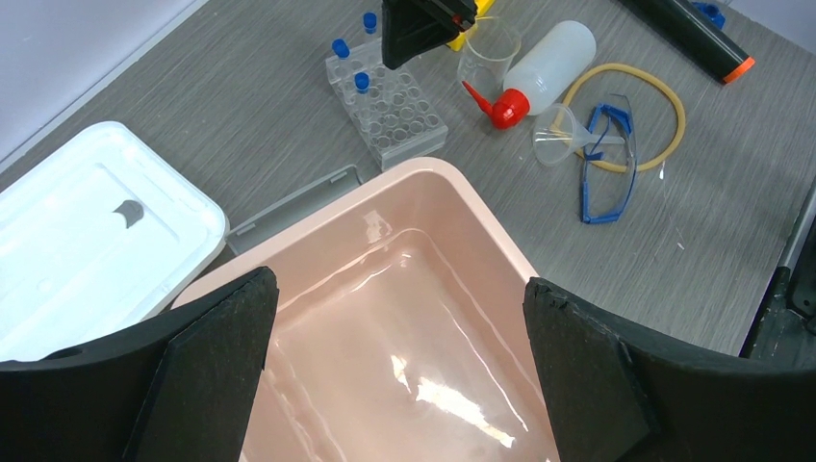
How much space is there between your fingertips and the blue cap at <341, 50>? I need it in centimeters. 32.0 cm
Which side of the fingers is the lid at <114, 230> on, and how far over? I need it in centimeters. left 26.6 cm
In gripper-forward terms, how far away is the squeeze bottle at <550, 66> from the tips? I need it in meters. 0.333 m
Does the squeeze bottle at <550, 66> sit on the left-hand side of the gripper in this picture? no
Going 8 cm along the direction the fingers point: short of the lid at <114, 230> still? yes
